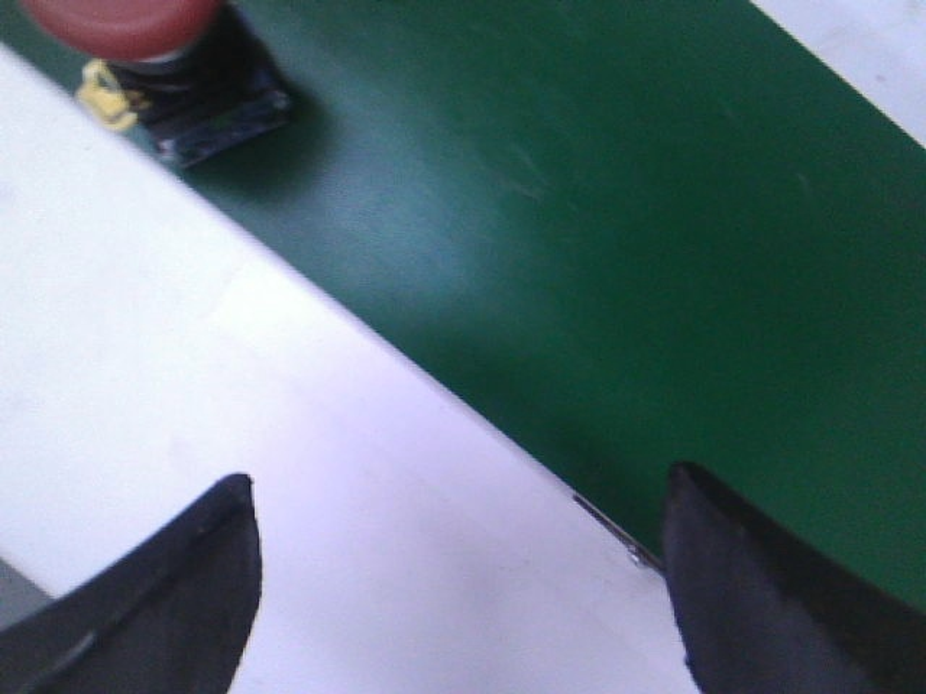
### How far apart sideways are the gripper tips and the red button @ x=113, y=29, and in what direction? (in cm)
5.1 cm to the left or so.

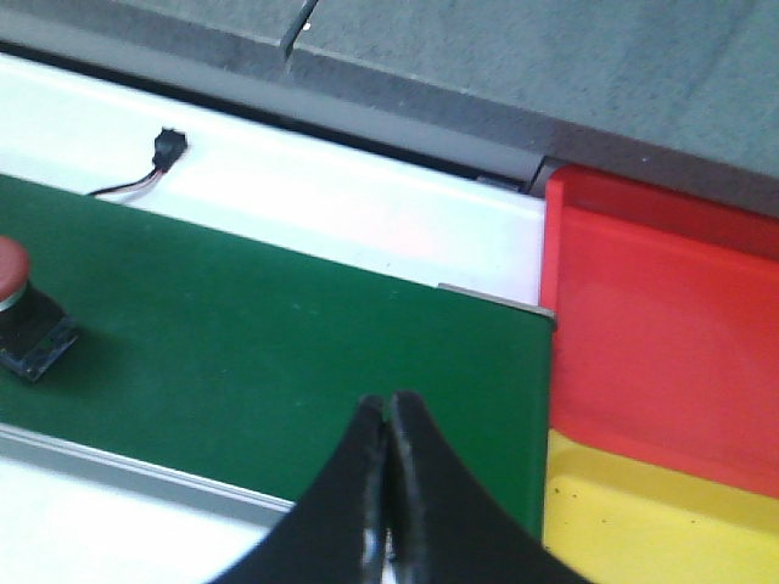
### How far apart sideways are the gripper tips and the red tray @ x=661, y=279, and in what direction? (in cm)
22.3 cm to the right or so.

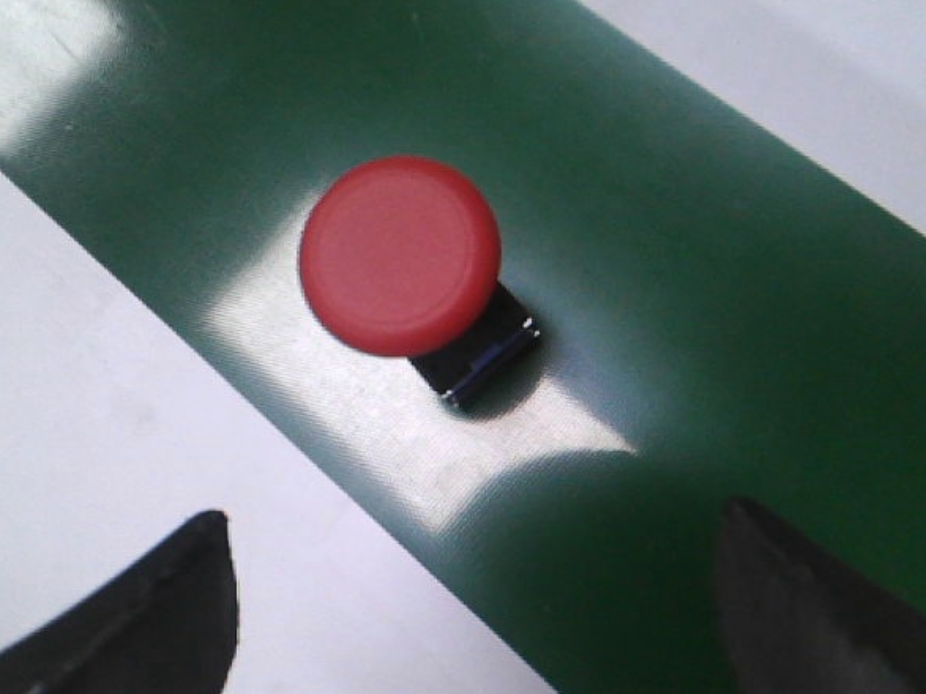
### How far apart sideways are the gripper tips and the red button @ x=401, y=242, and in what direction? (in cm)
1.6 cm to the left or so.

